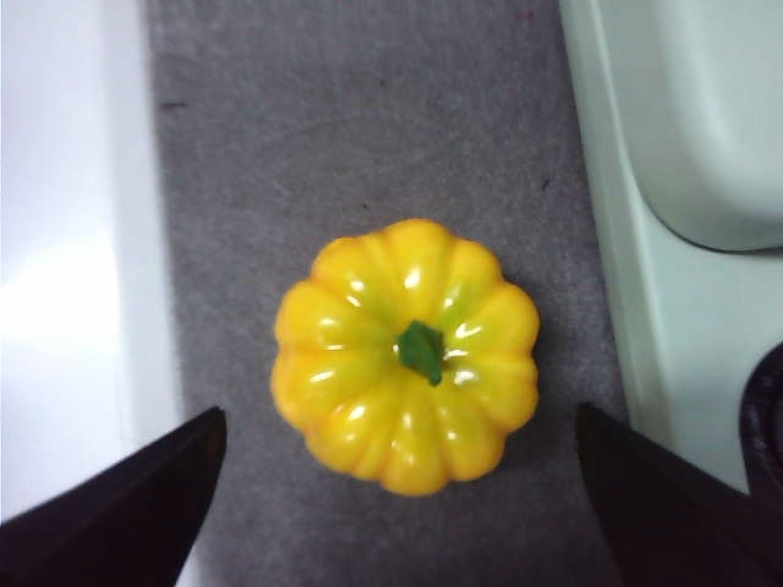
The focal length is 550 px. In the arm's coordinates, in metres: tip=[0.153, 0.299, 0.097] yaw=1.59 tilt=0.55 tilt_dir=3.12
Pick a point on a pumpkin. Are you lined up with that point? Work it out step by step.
Pumpkin: at (406, 355)
Going straight down, the gripper lands at: (401, 418)
Gap right in the picture ~ 0.001 m
Gap up in the picture ~ 0.016 m
Picture right, in the arm's axes = (cos(yaw), sin(yaw)) = (cos(1.59), sin(1.59)) = (-0.019, 1.000)
Picture up, in the arm's axes = (-sin(yaw), cos(yaw)) = (-1.000, -0.019)
Move = gap right * picture right + gap up * picture up = 0.001 * (-0.019, 1.000) + 0.016 * (-1.000, -0.019) = (-0.016, 0.001) m
Goal = tip + move = (0.153, 0.299) + (-0.016, 0.001) = (0.137, 0.300) m
Distance to move = sqrt((-0.016)**2 + 0.001**2) = 0.016 m
Lined up (within 0.02 m)? 0.016 < 0.02, so yes
